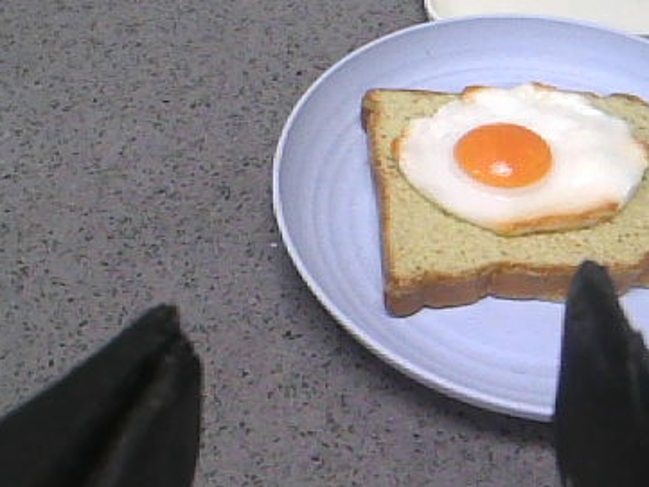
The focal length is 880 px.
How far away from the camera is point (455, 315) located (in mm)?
345

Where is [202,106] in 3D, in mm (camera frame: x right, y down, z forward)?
(-60, -67, 436)

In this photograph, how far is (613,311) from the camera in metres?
0.11

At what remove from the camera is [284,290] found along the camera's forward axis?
36.0cm

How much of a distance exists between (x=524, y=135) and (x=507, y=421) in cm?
11.9

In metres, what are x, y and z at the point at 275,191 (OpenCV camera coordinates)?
(-0.019, -0.021, 0.351)

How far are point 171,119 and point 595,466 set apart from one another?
1.160ft

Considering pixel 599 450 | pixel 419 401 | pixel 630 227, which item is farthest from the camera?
pixel 630 227

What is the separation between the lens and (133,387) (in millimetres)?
98

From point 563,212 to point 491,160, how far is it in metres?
0.04

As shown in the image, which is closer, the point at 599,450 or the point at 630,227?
the point at 599,450

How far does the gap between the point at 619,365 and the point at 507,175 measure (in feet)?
0.85

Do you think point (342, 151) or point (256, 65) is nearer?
point (342, 151)

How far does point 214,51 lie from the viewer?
46.7 cm

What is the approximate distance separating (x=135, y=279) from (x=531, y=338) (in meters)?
0.16

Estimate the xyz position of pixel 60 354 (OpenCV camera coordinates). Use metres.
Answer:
(-0.098, 0.041, 0.343)

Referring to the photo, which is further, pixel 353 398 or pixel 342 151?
pixel 342 151

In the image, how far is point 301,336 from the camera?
34.5cm

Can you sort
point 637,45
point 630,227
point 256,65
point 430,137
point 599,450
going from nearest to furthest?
point 599,450 → point 630,227 → point 430,137 → point 637,45 → point 256,65

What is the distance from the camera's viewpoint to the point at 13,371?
339 mm

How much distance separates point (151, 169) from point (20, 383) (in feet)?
0.38

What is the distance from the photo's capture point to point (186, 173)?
1.332 feet

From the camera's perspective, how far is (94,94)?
0.44 m
